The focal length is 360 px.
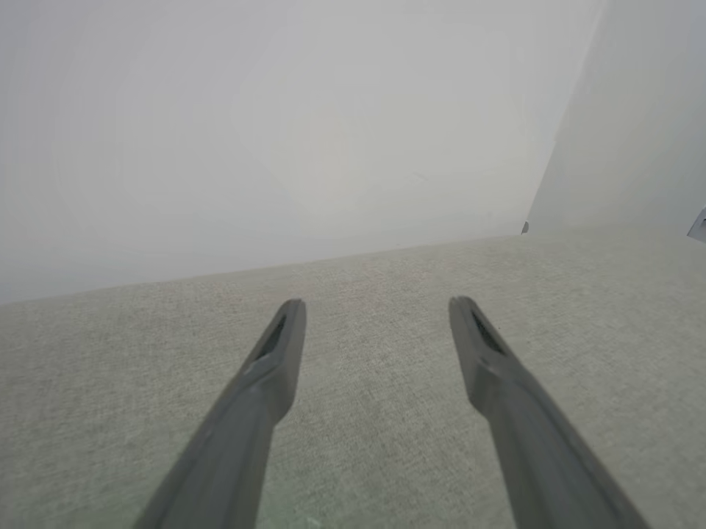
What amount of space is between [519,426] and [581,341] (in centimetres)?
19.5

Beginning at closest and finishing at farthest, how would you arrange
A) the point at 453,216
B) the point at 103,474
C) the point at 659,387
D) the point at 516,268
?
the point at 103,474
the point at 659,387
the point at 516,268
the point at 453,216

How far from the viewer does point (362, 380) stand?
0.186m

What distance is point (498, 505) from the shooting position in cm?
13.6

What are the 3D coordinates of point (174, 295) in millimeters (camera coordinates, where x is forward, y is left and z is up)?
(248, 119, -20)

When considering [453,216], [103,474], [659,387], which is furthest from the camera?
[453,216]

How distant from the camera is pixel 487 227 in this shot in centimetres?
61.0

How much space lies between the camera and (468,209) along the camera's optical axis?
56.3 cm

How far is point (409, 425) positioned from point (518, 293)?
0.500 ft

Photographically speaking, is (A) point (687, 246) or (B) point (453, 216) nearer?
(A) point (687, 246)

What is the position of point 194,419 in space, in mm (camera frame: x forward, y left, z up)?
(164, 69, -68)

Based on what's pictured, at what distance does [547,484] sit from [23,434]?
0.651 ft

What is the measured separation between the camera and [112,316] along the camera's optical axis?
0.745 feet

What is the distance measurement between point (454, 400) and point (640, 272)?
0.267 meters

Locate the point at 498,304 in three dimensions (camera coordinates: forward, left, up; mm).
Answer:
(251, -103, -28)

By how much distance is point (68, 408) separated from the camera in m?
0.167

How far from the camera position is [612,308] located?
25.7 centimetres

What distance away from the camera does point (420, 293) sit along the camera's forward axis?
0.853ft

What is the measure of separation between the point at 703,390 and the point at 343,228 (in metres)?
0.374

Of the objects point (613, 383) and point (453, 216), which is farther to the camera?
point (453, 216)

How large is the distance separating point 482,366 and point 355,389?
0.376 ft

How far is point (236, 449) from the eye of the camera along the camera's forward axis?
0.222 feet

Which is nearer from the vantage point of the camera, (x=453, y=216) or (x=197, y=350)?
(x=197, y=350)
